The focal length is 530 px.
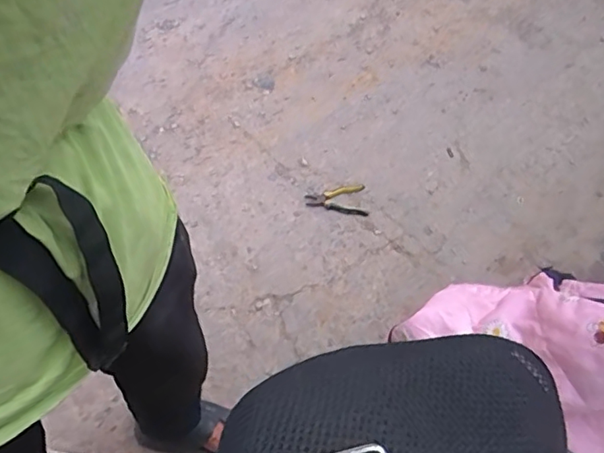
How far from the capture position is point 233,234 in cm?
154.4

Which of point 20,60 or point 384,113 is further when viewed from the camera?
point 384,113

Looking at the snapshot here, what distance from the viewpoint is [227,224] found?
156.6 cm

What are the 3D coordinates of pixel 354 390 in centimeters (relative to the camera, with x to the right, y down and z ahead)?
(4.5, 13.8, 45.2)

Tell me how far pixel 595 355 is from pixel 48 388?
608 millimetres

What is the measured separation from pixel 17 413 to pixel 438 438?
1.145 ft

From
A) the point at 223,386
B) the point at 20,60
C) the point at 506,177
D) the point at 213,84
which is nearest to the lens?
the point at 20,60

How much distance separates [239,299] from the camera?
1.421 metres

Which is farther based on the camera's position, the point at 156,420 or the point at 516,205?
the point at 516,205

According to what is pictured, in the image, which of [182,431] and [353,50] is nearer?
[182,431]

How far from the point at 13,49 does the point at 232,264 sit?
126.3cm

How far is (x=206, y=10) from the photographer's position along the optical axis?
2244mm

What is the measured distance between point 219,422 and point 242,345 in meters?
0.231

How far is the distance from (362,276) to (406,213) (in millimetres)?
269

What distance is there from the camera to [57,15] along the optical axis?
24.0 centimetres

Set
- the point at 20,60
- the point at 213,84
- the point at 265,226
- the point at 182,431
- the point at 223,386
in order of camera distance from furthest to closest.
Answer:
the point at 213,84, the point at 265,226, the point at 223,386, the point at 182,431, the point at 20,60

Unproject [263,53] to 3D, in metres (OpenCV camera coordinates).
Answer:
(-0.147, -0.671, 2.027)

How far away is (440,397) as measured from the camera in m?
0.449

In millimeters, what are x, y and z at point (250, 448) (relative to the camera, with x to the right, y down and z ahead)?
(-38, 164, 406)

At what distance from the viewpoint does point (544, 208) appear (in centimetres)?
169.1

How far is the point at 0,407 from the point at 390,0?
2337 mm

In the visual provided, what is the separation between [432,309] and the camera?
0.833m

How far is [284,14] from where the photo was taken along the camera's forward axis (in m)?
2.226
